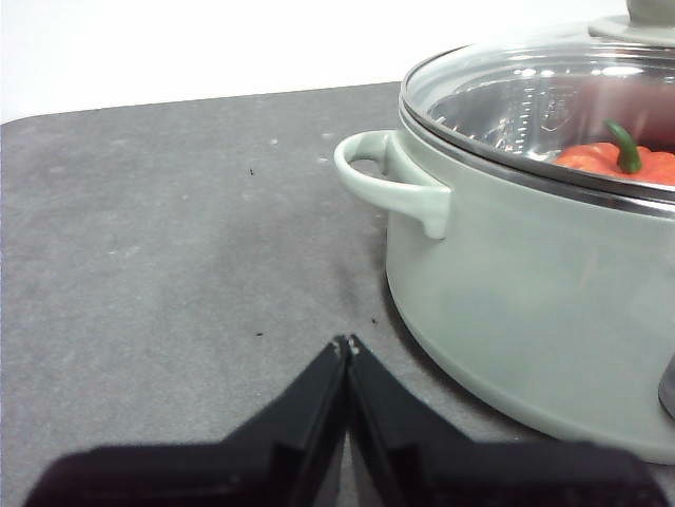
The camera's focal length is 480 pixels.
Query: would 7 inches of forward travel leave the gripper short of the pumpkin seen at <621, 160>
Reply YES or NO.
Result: NO
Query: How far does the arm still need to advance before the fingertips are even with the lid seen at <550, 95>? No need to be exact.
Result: Roughly 9 inches.
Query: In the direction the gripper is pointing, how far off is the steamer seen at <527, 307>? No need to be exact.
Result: The steamer seen at <527, 307> is 2 inches ahead.
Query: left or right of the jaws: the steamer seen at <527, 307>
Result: Right, that's it.
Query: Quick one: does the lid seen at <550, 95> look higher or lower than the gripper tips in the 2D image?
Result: The lid seen at <550, 95> is higher in the 2D image.
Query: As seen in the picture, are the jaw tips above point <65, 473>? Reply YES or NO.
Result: YES.
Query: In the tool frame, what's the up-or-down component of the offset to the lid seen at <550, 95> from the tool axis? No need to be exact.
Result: Roughly 2 inches up.
